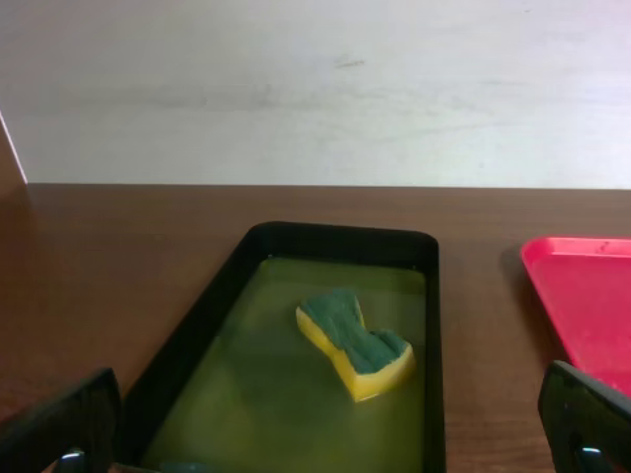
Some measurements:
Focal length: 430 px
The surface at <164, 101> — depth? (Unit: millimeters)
approx. 597 mm
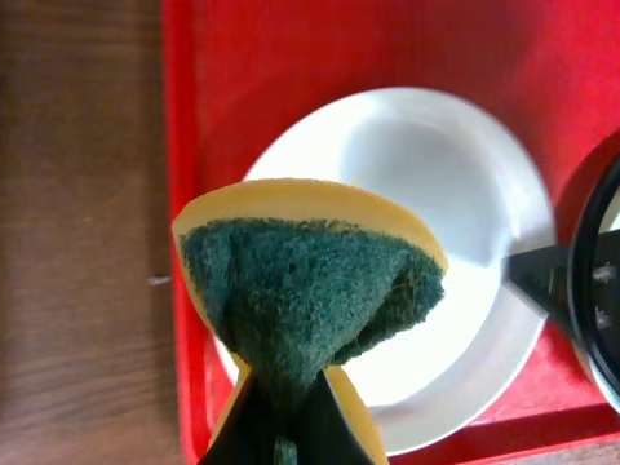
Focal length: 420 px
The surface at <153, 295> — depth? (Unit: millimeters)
approx. 200 mm
